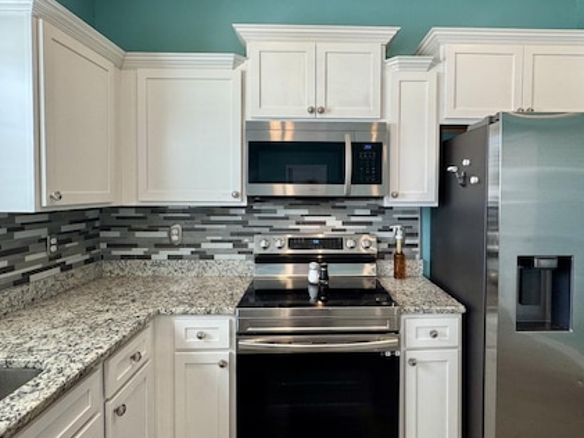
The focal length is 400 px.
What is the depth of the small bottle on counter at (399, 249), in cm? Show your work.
Endpoints: (399, 225), (399, 279)
Physical size ≈ 32.5 cm
Size in pixels = 279 - 225 = 54 px
Distance from the camera = focal length · physical size / size in pixels = 400 · 32.5 / 54 = 240.7 cm
